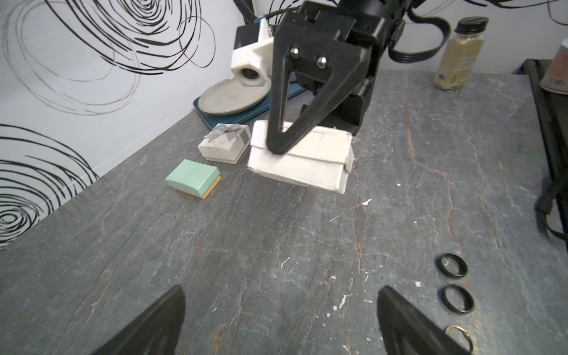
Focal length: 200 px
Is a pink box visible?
no
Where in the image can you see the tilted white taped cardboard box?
(307, 166)
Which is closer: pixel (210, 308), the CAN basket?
no CAN basket in this image
